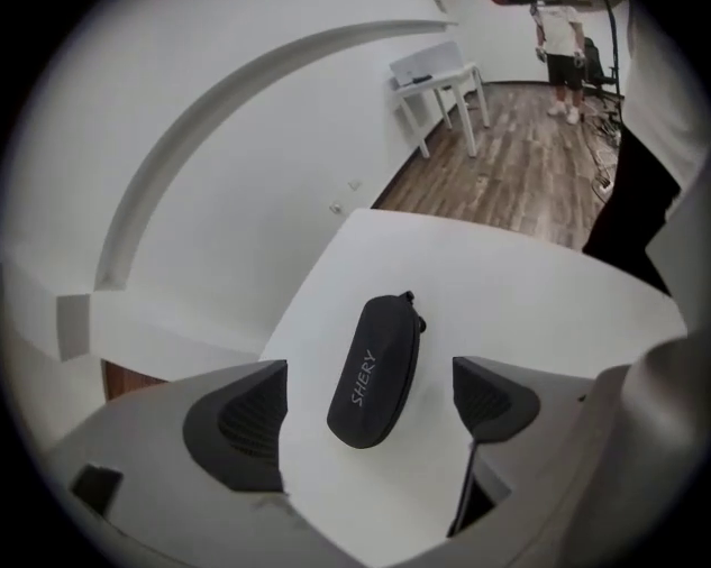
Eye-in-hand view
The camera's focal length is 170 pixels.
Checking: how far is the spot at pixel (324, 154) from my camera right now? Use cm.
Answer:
About 97.0cm from the camera.
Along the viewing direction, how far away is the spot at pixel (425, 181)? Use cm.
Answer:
About 131.7cm.
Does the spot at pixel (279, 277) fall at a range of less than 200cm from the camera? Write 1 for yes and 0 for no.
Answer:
1
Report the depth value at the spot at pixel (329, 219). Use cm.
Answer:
Close to 117.9cm.
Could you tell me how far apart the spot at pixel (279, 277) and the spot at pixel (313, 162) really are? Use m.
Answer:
approx 0.804m
